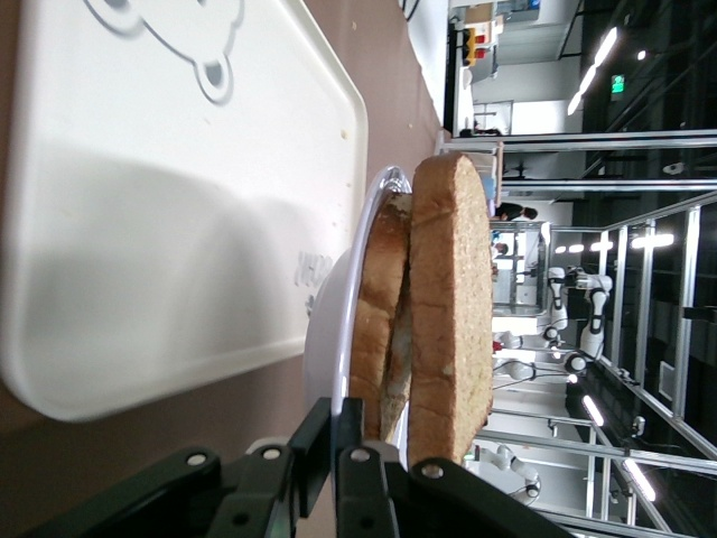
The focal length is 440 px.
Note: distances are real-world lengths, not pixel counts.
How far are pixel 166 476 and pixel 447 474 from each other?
7.0 centimetres

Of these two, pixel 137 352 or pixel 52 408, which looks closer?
pixel 52 408

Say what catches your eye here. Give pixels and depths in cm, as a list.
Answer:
- tray (134,224): 19.3 cm

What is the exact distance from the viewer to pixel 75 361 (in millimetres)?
167

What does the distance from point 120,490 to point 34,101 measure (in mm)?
133

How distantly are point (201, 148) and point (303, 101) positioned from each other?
5.79 inches

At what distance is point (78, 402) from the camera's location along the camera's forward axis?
16.7cm

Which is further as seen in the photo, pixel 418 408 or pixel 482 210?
pixel 482 210

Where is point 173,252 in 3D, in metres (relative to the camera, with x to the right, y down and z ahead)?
(-0.095, -0.011, 0.218)

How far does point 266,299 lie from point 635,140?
4.338 ft

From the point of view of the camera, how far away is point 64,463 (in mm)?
167

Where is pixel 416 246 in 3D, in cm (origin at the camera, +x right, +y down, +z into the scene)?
(2.3, -1.2, 18.2)

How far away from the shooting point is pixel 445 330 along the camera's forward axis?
6.78 inches

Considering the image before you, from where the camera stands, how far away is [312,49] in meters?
0.367

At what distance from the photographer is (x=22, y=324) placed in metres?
0.146

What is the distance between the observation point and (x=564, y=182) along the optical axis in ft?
6.055

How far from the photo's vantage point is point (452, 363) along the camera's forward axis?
6.68 inches

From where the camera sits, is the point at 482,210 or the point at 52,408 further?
the point at 482,210
